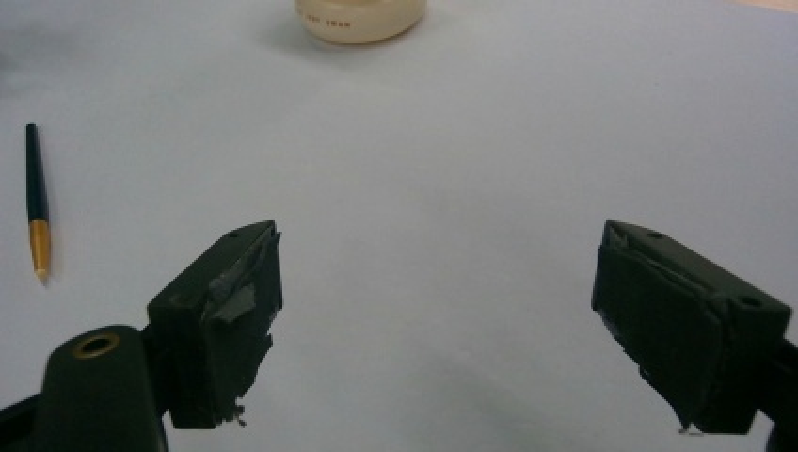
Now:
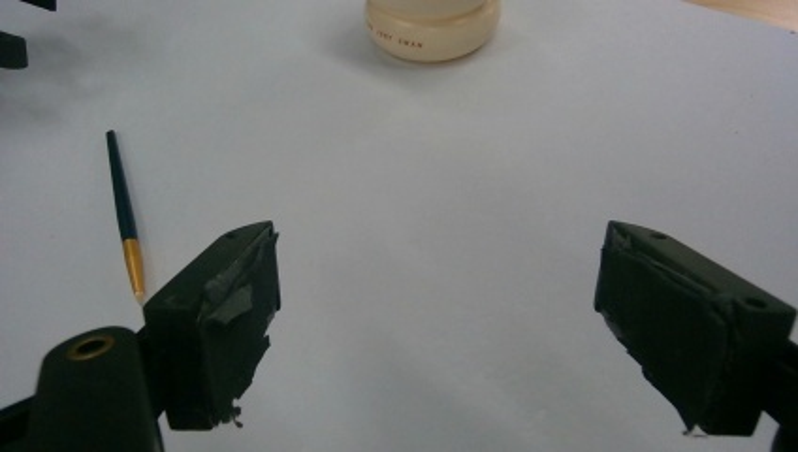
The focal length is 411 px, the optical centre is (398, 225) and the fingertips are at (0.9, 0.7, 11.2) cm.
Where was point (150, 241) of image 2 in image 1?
[62, 223]
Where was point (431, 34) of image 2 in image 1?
[359, 14]
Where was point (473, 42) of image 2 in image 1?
[403, 21]
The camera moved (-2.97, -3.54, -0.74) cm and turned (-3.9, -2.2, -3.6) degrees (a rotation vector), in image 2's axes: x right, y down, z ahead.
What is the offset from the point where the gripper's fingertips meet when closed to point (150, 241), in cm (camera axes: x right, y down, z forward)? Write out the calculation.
Same point in image 1: (62, 223)
Lens distortion: small
Without the rotation = (62, 223) rotated by (3.9, 2.2, 3.6) degrees = (88, 175)
Shift in y = 175 - 241 = -66 px
Pixels from centre = 175 - 225 = -50 px
Depth = (focal length * move down - pixels from centre * move ahead) / shift = (411 * (-3.54) - (-50) * (-0.74)) / (-66) = (-1454.94 - 37) / (-66) = -1491.94 / (-66) = 22.6 cm
Right of the camera: about -13.8 cm
Down from the camera: about 0.9 cm
Offset = (right, down, depth) - fingertips = (-13.8, 0.9, 22.6) - (0.9, 0.7, 11.2) = (-14.7, 0.2, 11.4) cm
Is that point where the fingertips would close? no
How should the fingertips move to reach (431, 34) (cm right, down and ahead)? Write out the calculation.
Same point in image 1: (359, 14)
Lens distortion: small
Without the rotation = (359, 14) rotated by (3.9, 2.2, 3.6) degrees = (388, -24)
Shift in y = -24 - 34 = -58 px
Pixels from centre = -24 - 225 = -249 px
Depth = (focal length * move down - pixels from centre * move ahead) / shift = (411 * (-3.54) - (-249) * (-0.74)) / (-58) = (-1454.94 - 184.26) / (-58) = -1639.2 / (-58) = 28.3 cm
Right of the camera = (x - centre x) * depth / focal length = (431 - 398) * 28.3 / 411 = 2.3 cm
Down from the camera = (y - centre y) * depth / focal length = (34 - 225) * 28.3 / 411 = -13.2 cm
Offset = (right, down, depth) - fingertips = (2.3, -13.2, 28.3) - (0.9, 0.7, 11.2) = (1.4, -13.9, 17.1) cm
Is that point where the fingertips would close? no
